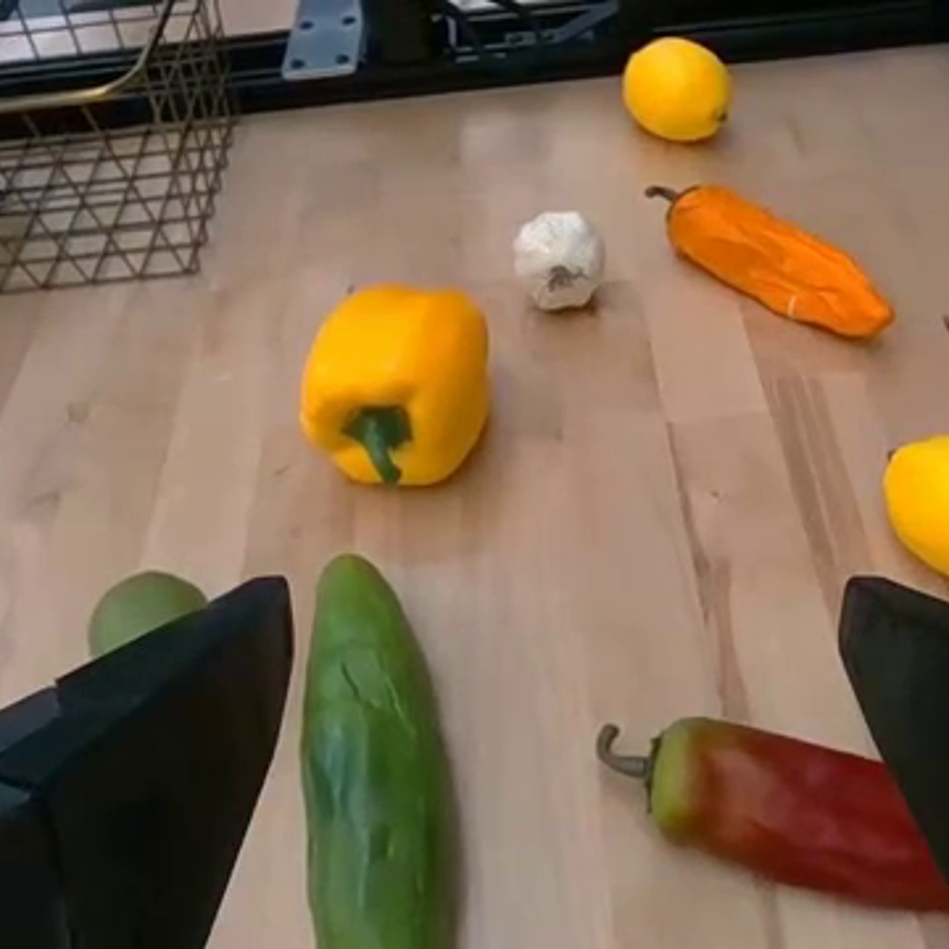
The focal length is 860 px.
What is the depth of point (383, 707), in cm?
27.9
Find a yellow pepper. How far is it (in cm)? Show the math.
Location: (394, 407)
Edge pixels: (395, 286), (395, 483)
Apparent size = 483 - 286 = 197 px
Physical size ≈ 8.1 cm
Distance = focal length * physical size / apparent size = 860 * 8.1 / 197 = 35.4 cm
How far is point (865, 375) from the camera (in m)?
0.39
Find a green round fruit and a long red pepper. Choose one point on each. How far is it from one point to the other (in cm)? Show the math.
Green round fruit: at (154, 597), depth ≈ 30.9 cm
Long red pepper: at (776, 802), depth ≈ 25.5 cm
Offset across the image ≈ 21.4 cm
Depth offset = 30.9 - 25.5 = 5.4 cm
Distance = sqrt(offset across the image^2 + depth offset^2) = sqrt(21.4^2 + 5.4^2) = 22.1 cm
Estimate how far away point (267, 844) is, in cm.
29.3
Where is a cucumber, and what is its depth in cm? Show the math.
Location: (375, 763)
Edge pixels: (301, 756), (443, 748)
Apparent size = sqrt((443 - 301)^2 + (756 - 748)^2) = 142 px
Physical size ≈ 4.6 cm
Distance = focal length * physical size / apparent size = 860 * 4.6 / 142 = 27.9 cm
